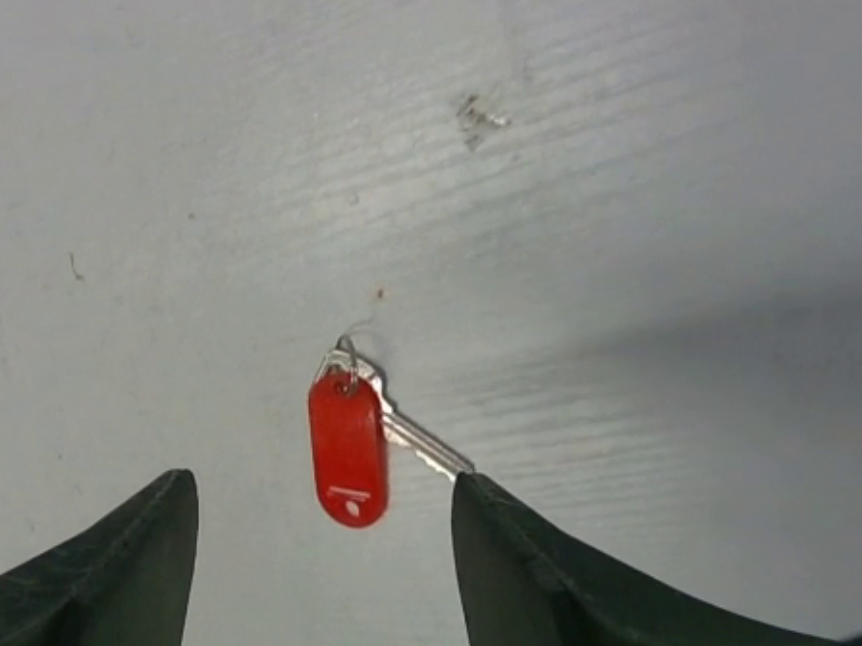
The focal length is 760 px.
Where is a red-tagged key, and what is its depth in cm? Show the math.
Position in the image: (344, 405)
Edges: (340, 370), (357, 527)
Size in pixels = √((357 − 340)² + (527 − 370)²) = 158 px
Physical size ≈ 4.8 cm
Depth = focal length × physical size / size in pixels = 760 × 4.8 / 158 = 23.1 cm
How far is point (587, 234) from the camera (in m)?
0.174
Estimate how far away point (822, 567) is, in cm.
17.2
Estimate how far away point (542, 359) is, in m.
0.188
